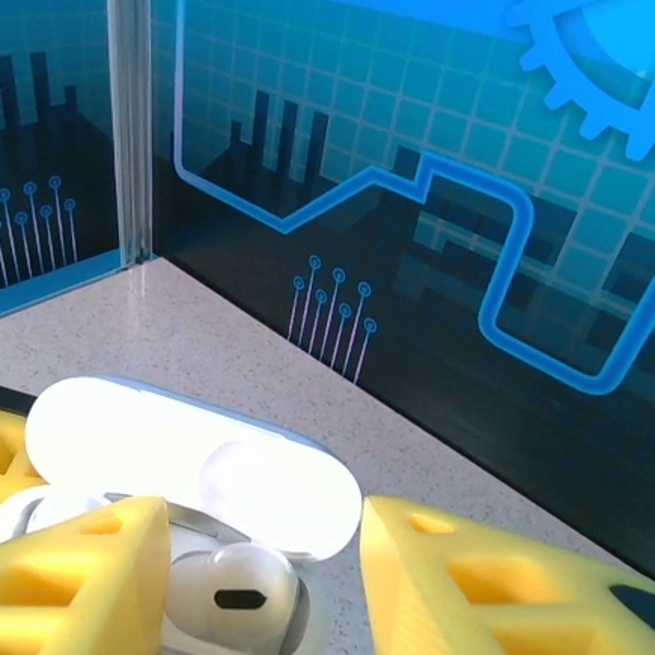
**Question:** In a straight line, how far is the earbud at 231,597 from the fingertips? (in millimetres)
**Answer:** 14mm

